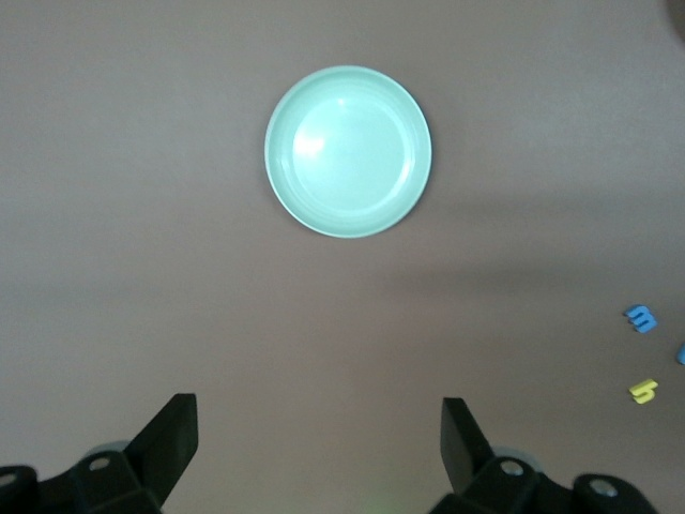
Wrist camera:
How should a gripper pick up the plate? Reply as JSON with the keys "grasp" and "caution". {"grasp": "pinch the rim at one edge", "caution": "grip gently and keep it level so it does not slip"}
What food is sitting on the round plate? There is no food on the plate; it is empty.
dist the surface at (480,335) to the green plate at (348,150)? Roughly is fine. approximately 0.31 meters
How much distance lies between the surface at (544,333) and the surface at (349,163), point to point? Roughly is fine. approximately 0.35 meters
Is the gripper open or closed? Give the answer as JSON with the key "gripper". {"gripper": "open"}
